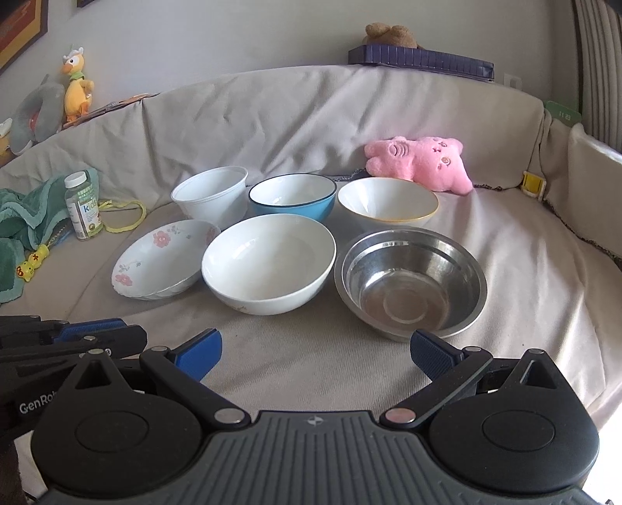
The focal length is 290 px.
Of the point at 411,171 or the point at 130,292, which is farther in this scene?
the point at 411,171

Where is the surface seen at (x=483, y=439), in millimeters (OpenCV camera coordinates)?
(35, 37, 45)

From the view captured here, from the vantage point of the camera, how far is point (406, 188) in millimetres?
463

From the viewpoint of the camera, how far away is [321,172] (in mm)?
680

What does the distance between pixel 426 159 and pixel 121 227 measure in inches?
28.67

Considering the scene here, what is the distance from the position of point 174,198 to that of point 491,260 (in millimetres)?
534

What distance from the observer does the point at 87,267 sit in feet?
1.538

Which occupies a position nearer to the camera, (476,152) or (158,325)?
(158,325)

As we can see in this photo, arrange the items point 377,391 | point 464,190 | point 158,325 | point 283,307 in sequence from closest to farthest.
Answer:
point 377,391 < point 283,307 < point 158,325 < point 464,190

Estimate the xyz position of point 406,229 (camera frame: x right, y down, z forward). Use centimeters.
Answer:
(11.5, -4.3, 36.0)

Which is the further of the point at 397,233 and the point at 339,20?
the point at 339,20

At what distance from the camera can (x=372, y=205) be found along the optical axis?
47.6 cm

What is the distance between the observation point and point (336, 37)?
2.225 feet

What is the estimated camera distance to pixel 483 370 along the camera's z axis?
2.83 inches

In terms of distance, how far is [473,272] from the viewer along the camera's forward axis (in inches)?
12.00

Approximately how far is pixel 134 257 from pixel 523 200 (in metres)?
0.841

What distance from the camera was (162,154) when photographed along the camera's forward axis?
646 millimetres

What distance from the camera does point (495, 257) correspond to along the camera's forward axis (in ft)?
1.271

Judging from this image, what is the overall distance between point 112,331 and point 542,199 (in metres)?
0.854

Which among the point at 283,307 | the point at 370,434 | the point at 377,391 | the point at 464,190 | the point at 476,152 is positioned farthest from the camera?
the point at 476,152

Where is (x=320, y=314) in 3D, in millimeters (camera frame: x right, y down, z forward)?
(5, 61, 342)

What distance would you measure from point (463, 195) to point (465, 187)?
1.9 centimetres

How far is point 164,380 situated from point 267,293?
293 millimetres
